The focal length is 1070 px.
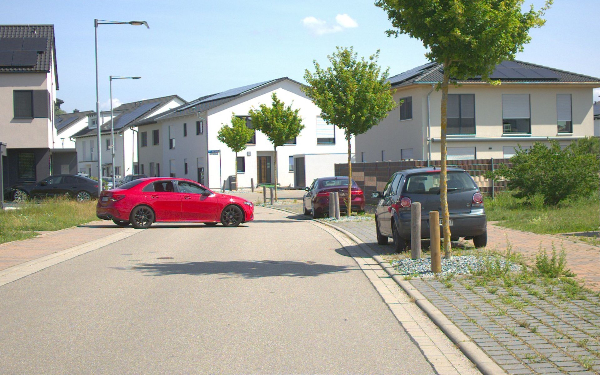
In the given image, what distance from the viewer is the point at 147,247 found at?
69.3 ft

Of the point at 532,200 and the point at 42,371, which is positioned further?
the point at 532,200

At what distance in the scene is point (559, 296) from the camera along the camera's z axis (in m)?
11.8

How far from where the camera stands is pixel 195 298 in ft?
41.0

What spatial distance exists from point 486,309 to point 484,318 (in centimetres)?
56

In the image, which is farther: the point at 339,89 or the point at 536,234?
the point at 339,89

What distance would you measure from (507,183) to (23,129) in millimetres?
24440

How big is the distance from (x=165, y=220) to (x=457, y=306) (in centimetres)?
1886

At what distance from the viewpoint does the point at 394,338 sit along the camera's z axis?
9.67 meters

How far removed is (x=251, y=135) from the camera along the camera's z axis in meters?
72.5

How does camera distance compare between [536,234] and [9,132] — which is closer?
[536,234]

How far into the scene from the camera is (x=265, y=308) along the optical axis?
11.6 m

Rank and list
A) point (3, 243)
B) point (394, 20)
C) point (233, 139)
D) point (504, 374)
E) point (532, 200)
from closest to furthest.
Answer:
point (504, 374)
point (394, 20)
point (3, 243)
point (532, 200)
point (233, 139)

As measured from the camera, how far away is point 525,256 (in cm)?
1583

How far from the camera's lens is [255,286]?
1379cm

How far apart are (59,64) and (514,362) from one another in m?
46.1

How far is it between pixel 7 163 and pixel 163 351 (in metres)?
41.9

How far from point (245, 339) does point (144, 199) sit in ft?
66.3

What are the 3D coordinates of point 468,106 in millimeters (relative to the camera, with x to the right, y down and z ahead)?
(8827, -3974, 55388)

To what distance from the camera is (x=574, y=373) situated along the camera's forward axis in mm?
7757

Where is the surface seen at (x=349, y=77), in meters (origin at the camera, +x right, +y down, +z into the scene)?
(1.68, -3.44, 34.80)

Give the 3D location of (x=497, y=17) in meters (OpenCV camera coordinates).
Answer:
(2.79, -2.31, 14.95)

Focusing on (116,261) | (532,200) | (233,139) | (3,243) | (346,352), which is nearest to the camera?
(346,352)
